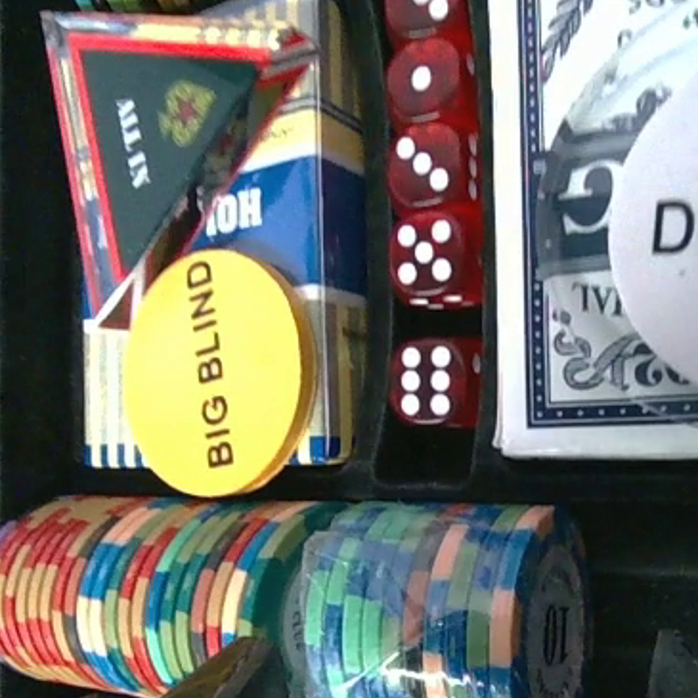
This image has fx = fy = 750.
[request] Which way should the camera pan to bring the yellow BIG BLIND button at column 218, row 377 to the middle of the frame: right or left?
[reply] left
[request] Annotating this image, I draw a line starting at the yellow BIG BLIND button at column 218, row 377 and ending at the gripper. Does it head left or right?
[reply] right
